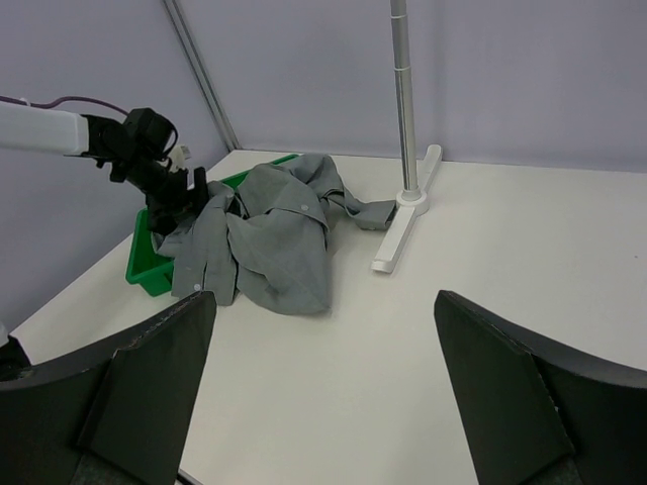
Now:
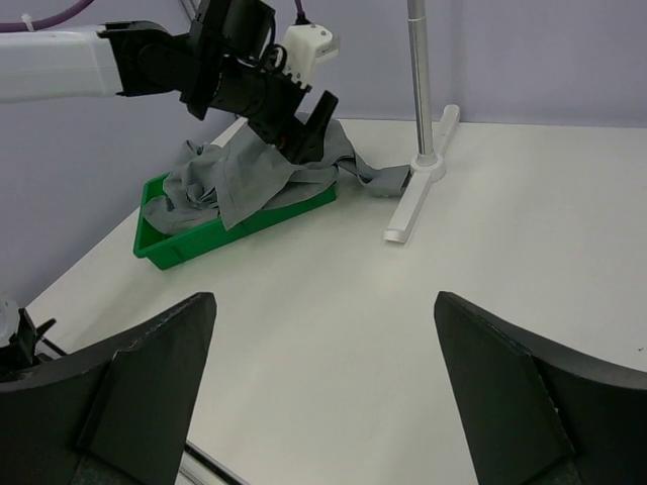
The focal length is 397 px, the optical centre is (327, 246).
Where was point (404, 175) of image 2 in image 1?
[390, 209]
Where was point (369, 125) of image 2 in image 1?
[357, 162]
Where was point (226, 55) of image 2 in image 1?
moved
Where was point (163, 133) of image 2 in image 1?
hidden
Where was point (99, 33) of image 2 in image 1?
moved
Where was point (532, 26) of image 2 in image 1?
[506, 77]
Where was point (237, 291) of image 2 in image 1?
[227, 317]
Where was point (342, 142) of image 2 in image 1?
[332, 177]
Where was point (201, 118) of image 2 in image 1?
moved
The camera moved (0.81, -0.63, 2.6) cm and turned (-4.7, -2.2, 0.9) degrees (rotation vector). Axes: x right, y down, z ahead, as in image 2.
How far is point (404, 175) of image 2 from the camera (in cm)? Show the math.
Same point in image 1: (390, 209)
Lens distortion: small
Corrected for the turn = (390, 209) rotated by (4.7, 2.2, -0.9) degrees = (406, 174)
Shift in x = 406 - 404 = 2 px, too small to triangulate
Depth by eye ≈ 66.7 cm
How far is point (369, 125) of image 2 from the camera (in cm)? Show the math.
Same point in image 1: (357, 162)
Lens distortion: small
Corrected for the turn = (357, 162) rotated by (4.7, 2.2, -0.9) degrees = (372, 126)
Shift in x = 372 - 369 = 3 px, too small to triangulate
Depth by eye ≈ 86.6 cm
